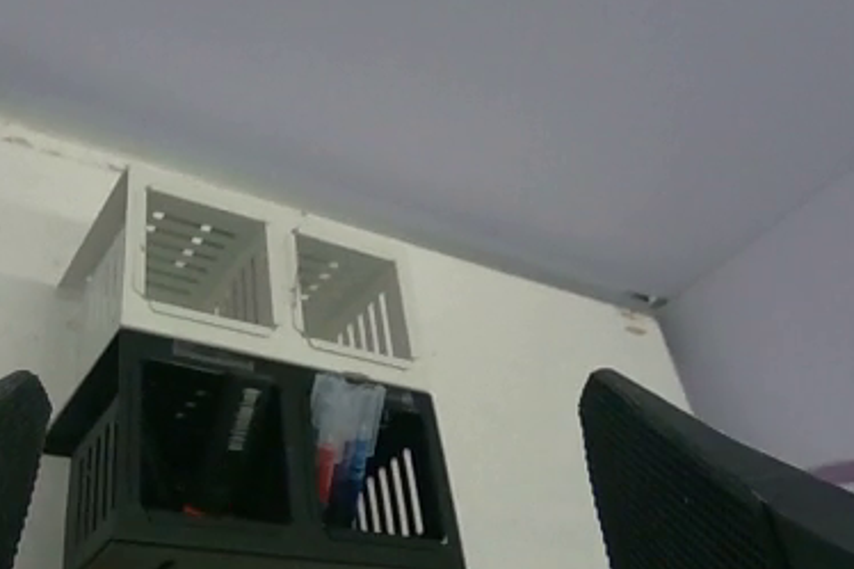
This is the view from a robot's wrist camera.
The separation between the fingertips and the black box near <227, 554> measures 26.6 cm.
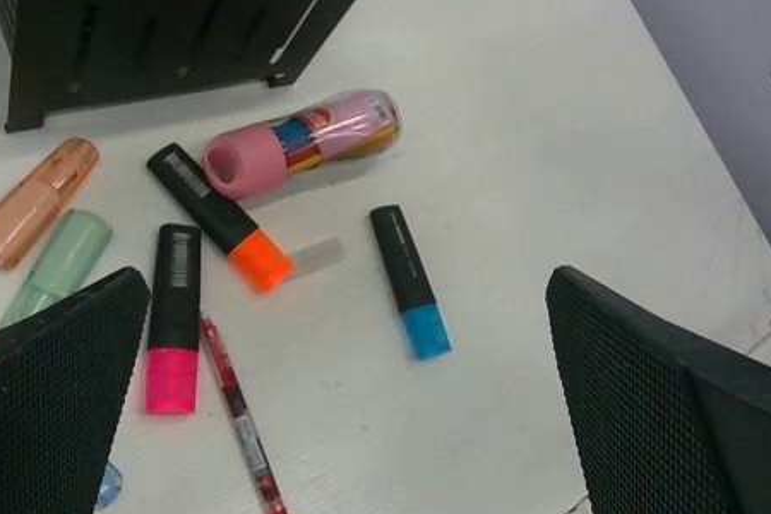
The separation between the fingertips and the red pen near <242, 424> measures 24.1 cm.
